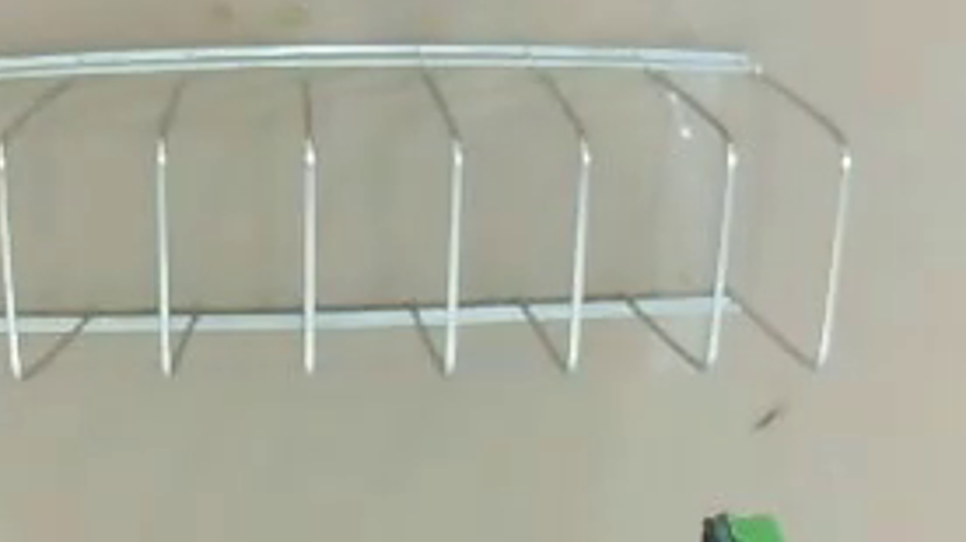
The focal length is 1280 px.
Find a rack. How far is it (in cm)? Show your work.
Position in the image: (439, 197)
Opposite edges: (301, 46), (304, 371)
Size in pixels = √((304 − 301)² + (371 − 46)²) = 325 px
Physical size ≈ 11.0 cm
Distance from the camera = focal length × physical size / size in pixels = 1280 × 11.0 / 325 = 43.3 cm
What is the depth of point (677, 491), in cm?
46.4
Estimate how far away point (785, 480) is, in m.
0.465
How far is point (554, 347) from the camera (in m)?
0.443
